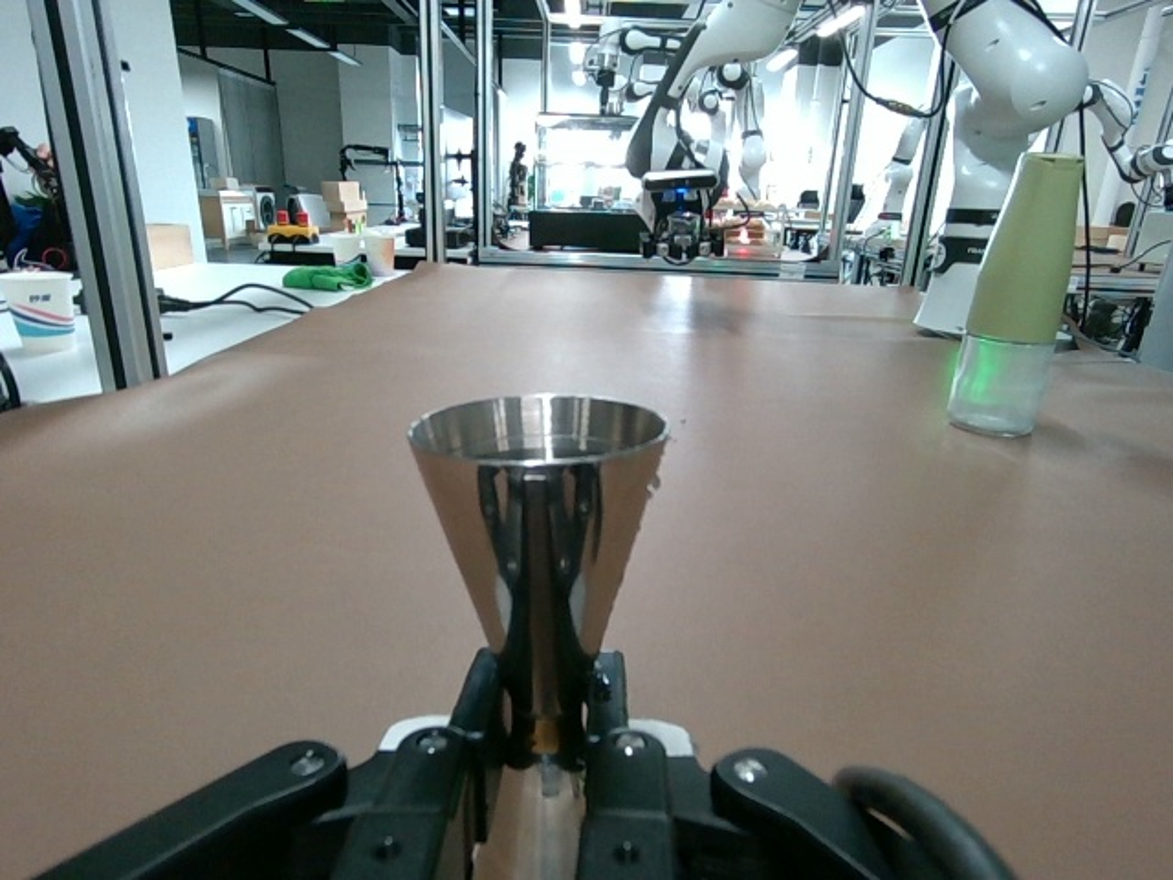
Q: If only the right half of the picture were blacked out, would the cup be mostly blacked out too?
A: No.
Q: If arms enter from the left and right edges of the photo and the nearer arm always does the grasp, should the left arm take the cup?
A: Yes.
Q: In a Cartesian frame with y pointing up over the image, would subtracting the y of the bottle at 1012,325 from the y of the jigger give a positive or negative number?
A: Negative.
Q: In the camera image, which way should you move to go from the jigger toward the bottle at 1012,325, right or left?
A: Right.
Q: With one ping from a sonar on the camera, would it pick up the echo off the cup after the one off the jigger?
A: Yes.
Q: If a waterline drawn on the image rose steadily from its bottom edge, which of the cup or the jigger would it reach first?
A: The jigger.
